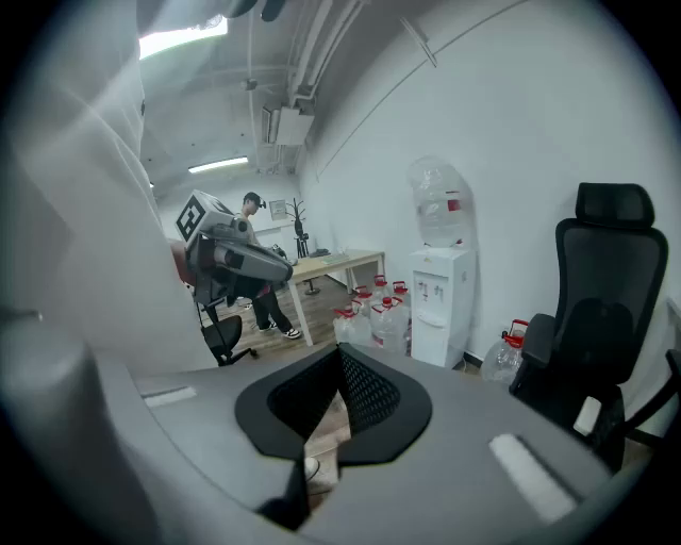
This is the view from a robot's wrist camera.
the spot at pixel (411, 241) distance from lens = 1.29 m
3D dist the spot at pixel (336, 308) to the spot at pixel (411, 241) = 1.43 m
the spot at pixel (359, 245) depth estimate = 2.11 m
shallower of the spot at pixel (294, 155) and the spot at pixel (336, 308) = the spot at pixel (336, 308)
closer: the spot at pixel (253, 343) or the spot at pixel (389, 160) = the spot at pixel (389, 160)
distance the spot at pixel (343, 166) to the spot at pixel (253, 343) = 2.57 m
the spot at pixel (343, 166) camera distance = 2.01 m
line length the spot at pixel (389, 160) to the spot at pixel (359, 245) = 1.11 m
